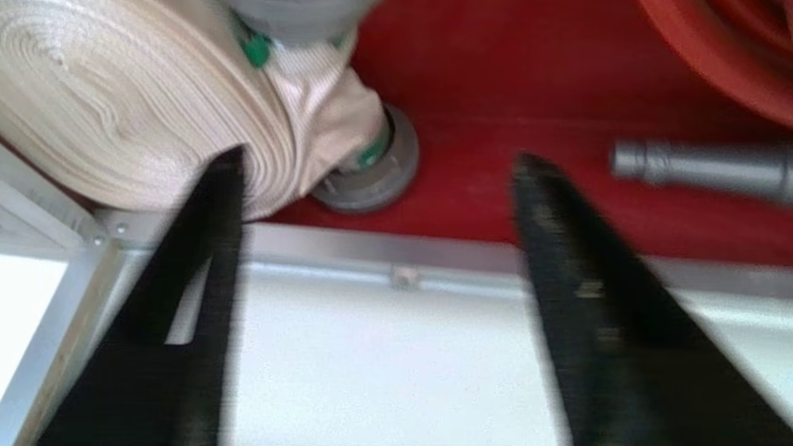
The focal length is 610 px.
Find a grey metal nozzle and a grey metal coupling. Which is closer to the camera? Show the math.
Grey metal nozzle: at (758, 170), depth ≈ 40.5 cm
Grey metal coupling: at (282, 12), depth ≈ 29.3 cm
Comparison: 29.3 < 40.5
Closer: grey metal coupling
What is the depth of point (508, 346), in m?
0.427
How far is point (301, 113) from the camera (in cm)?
38.3
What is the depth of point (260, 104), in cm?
36.1
